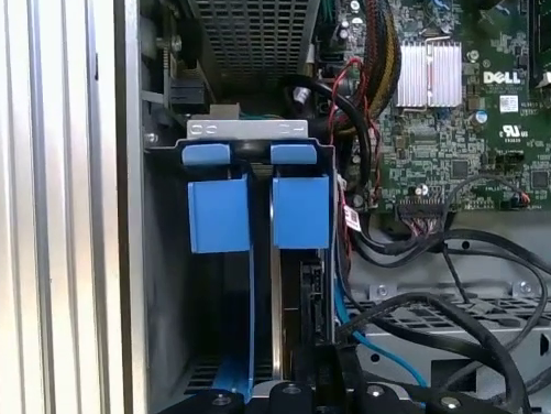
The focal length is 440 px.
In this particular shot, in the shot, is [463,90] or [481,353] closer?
[481,353]

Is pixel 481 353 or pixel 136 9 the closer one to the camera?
pixel 136 9

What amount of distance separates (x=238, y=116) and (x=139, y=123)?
71 millimetres

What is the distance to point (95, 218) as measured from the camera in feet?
1.026

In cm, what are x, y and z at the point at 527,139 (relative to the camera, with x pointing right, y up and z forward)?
(17.7, 4.7, 30.1)

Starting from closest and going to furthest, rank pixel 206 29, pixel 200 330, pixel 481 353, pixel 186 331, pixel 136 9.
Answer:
pixel 136 9
pixel 481 353
pixel 206 29
pixel 186 331
pixel 200 330

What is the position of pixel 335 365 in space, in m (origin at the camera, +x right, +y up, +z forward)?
(0.018, -0.047, 0.126)

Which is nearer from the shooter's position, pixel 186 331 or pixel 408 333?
pixel 408 333

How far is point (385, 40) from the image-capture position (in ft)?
0.756

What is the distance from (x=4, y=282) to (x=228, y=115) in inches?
8.47

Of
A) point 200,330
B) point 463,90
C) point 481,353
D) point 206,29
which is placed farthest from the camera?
point 463,90

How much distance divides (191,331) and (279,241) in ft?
0.360

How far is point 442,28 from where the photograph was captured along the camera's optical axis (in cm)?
30.0

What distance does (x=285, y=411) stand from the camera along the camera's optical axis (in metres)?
0.091

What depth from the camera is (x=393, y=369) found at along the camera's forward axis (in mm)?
211

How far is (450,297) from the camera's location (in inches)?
11.77

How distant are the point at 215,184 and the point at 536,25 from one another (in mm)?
268

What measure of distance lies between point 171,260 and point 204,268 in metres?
0.078

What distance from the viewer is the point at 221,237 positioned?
6.26 inches

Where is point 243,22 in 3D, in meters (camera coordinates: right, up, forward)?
(-0.014, 0.080, 0.195)

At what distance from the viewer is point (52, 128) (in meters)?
0.314

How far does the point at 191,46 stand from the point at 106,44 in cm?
16.1

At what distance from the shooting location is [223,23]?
0.642 ft
